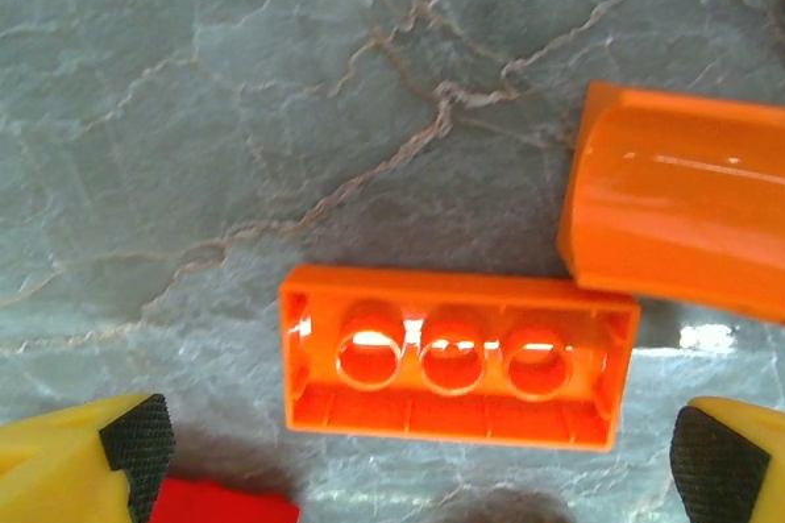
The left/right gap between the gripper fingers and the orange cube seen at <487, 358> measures 1.3 centimetres to the right.
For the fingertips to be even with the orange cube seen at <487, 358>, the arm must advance 1.5 centimetres.
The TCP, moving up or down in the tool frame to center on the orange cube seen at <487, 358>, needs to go 0.2 centimetres up.
